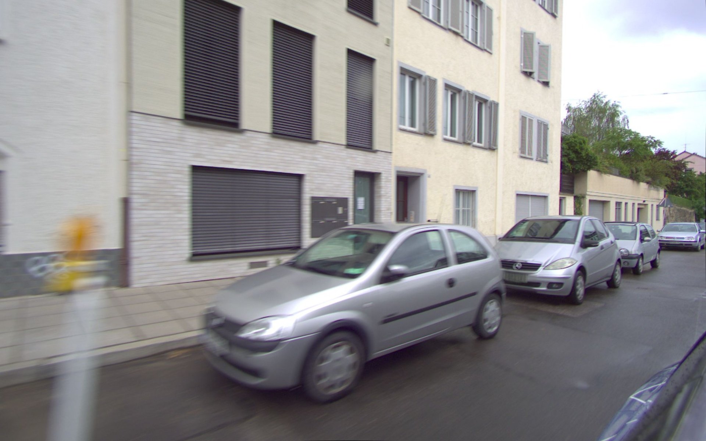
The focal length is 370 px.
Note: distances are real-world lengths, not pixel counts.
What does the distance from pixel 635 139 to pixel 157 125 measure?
32424 mm

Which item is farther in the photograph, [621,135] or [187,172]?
[621,135]

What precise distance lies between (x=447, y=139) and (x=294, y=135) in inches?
239

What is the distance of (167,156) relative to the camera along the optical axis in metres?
6.40

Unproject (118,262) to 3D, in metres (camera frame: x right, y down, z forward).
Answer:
(-3.82, 0.75, 6.09)

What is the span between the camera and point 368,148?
9438mm

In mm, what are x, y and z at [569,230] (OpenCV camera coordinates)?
(4476, 286, 7404)

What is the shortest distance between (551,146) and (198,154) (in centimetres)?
1659

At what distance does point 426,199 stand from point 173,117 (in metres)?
7.49

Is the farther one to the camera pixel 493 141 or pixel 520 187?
pixel 520 187

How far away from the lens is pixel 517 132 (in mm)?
15289

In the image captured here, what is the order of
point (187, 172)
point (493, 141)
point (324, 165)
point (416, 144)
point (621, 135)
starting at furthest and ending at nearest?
1. point (621, 135)
2. point (493, 141)
3. point (416, 144)
4. point (324, 165)
5. point (187, 172)

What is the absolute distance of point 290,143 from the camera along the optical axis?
7950 mm

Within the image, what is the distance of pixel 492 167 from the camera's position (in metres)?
14.0

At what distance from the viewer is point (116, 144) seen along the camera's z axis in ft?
19.9

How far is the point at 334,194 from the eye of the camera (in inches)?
343

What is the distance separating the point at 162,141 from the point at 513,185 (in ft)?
44.0

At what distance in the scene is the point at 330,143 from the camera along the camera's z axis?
8.64 metres

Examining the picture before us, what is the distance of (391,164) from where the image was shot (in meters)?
10.0

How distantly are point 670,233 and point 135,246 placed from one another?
924 inches

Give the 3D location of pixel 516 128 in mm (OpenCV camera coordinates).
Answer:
(6929, -3498, 15048)

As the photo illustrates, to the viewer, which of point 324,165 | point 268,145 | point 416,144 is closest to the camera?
point 268,145

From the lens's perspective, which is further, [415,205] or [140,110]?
[415,205]
